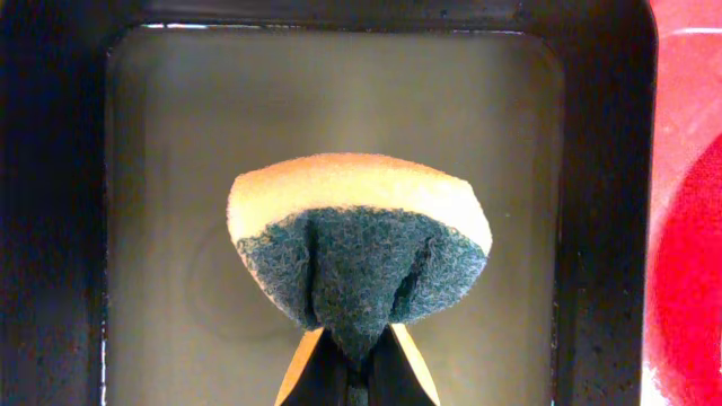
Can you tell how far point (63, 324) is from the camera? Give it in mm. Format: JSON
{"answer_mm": 126}

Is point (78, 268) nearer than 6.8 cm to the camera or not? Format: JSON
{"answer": false}

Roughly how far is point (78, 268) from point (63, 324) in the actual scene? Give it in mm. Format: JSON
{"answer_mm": 19}

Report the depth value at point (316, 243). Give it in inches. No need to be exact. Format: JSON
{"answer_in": 3}

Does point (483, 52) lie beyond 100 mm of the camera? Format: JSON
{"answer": true}

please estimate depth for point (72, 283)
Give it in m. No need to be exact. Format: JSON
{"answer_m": 0.13}

